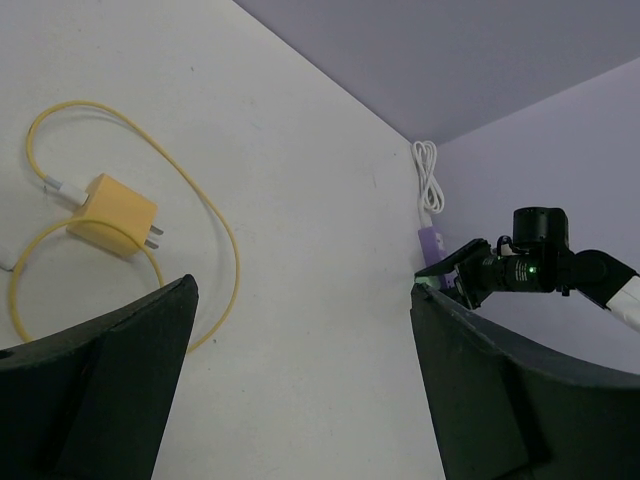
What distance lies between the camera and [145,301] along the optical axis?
116 millimetres

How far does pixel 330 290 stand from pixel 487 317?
0.506m

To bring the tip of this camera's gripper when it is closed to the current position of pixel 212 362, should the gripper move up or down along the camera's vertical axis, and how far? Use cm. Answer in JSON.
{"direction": "down", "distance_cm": 7.9}

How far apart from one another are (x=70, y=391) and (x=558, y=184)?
892 millimetres

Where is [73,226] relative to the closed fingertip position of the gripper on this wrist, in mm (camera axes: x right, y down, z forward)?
(-151, -28, 98)

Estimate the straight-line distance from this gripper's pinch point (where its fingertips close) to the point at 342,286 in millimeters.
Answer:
352

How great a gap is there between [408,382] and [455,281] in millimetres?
178

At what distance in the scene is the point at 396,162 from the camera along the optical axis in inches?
30.90

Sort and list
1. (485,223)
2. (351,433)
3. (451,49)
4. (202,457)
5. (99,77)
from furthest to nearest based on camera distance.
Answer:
(485,223) > (451,49) > (351,433) > (99,77) > (202,457)

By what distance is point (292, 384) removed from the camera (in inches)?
14.90

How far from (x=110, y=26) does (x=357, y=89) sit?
448mm

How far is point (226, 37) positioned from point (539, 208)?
0.473 metres

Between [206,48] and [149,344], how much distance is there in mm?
396

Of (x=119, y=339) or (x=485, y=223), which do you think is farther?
(x=485, y=223)

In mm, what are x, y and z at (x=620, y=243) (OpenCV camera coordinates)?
(550, 2, 705)

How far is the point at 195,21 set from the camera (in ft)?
1.366

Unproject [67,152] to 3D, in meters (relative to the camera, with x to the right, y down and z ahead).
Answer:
(-0.175, -0.063, 0.270)

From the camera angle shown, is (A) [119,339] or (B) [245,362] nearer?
(A) [119,339]

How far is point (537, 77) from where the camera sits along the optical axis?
28.94 inches

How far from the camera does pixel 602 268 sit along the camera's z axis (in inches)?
19.11

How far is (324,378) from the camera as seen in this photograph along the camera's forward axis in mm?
419

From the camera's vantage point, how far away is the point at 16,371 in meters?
0.066

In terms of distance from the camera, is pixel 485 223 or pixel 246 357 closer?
pixel 246 357

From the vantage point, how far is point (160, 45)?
36.7 cm

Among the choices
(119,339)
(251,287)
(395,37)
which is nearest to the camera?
(119,339)

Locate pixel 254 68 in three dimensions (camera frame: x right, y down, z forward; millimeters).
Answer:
(-79, -214, 480)

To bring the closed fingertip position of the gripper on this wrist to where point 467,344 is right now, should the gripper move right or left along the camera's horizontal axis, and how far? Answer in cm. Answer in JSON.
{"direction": "right", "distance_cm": 4.1}
